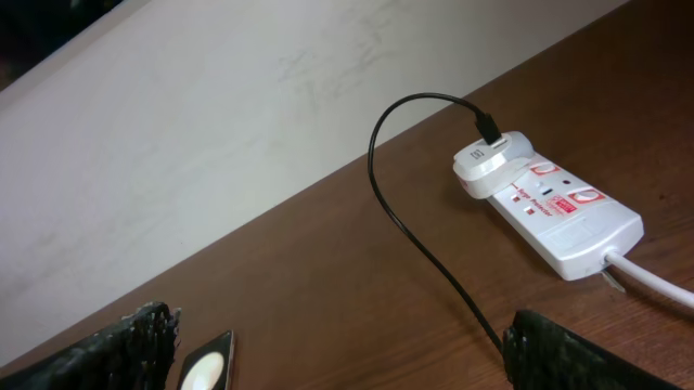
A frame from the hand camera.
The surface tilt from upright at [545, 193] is 89°.
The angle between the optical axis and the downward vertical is 64°.
